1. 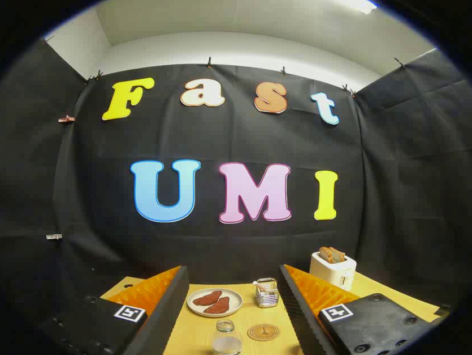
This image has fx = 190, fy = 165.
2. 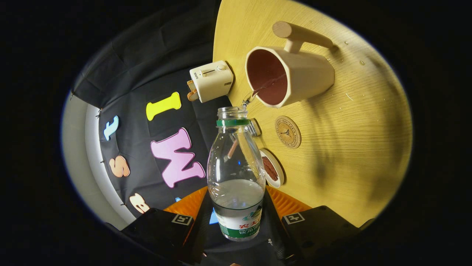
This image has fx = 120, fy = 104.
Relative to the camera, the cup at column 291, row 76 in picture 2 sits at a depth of 3.3 inches.
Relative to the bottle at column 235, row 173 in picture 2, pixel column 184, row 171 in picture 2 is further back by 20.4 inches.
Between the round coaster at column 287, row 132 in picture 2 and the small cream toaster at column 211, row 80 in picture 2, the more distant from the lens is the small cream toaster.
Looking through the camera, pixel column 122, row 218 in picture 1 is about 27.2 inches away.
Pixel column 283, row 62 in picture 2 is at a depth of 3.0 inches.
